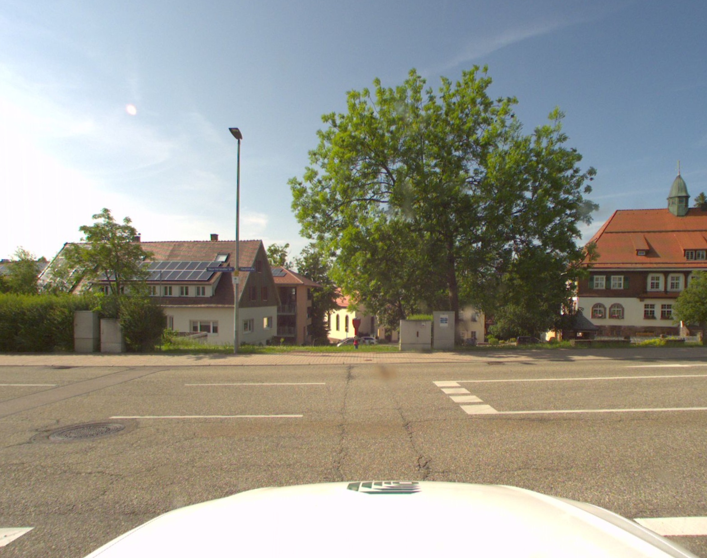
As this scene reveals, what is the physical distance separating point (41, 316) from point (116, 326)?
288cm

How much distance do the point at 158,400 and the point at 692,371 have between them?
1223 cm

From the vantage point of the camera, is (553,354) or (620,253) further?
(620,253)

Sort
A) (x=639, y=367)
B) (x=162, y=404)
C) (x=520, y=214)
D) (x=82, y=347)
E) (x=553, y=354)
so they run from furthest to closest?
1. (x=82, y=347)
2. (x=520, y=214)
3. (x=553, y=354)
4. (x=639, y=367)
5. (x=162, y=404)

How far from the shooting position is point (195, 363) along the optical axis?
13.6 m

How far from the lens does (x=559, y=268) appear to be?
15552mm

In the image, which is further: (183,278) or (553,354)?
(183,278)

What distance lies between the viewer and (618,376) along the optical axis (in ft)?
32.2

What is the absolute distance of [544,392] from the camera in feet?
26.5

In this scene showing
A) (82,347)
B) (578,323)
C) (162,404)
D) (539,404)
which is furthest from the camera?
(578,323)

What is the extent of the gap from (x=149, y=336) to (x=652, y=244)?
60.7 m

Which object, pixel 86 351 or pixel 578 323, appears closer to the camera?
pixel 86 351

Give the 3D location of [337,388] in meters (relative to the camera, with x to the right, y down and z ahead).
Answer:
(-0.33, 2.24, 8.96)

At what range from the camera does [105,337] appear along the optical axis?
16.1 m

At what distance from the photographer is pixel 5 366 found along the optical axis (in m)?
14.1

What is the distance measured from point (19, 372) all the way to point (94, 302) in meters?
4.39

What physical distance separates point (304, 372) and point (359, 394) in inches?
140

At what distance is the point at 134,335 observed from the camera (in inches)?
638

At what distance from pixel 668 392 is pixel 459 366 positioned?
5.12m

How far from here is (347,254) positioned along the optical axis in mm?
17073

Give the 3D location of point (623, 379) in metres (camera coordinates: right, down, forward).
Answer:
(6.00, 2.20, 9.27)

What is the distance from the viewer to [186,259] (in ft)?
144

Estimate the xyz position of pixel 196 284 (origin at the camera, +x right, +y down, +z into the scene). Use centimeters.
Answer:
(-1378, 57, 3983)
